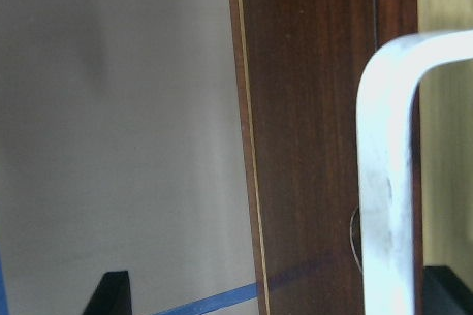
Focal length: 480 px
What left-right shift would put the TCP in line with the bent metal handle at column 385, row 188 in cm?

Right 2.7 cm.

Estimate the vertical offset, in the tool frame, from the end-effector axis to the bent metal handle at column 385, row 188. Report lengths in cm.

Up 4.0 cm.

